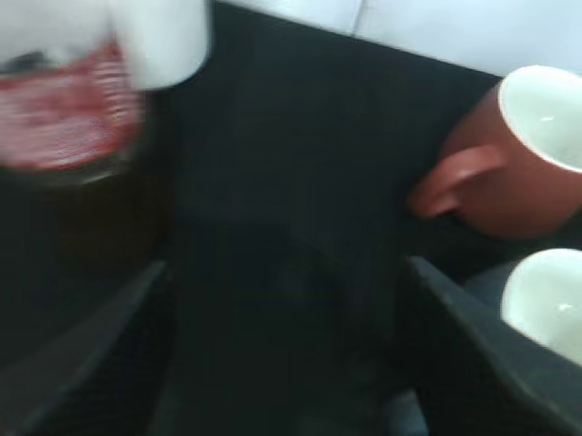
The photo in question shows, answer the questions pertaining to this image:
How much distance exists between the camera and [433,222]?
1.157 ft

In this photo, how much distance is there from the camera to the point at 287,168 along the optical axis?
35.8cm

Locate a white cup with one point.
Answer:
(546, 304)

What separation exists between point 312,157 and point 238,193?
0.229ft

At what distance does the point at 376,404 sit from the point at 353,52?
1.012 feet

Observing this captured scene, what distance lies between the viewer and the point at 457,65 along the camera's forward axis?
17.25 inches

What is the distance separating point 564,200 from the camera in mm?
299

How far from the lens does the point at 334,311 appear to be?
0.308 metres

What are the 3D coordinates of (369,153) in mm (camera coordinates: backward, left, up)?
(-375, -64, 40)

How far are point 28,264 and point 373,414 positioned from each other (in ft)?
0.788

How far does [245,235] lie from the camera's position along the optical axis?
326 millimetres

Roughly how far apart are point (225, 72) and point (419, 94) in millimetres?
179

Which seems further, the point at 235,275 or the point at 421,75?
the point at 421,75

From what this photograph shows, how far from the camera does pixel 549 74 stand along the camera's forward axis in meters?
0.329

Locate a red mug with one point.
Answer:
(514, 159)

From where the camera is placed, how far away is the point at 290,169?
14.11 inches

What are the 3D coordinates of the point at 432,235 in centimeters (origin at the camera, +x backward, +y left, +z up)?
(-34.7, -10.8, -2.7)
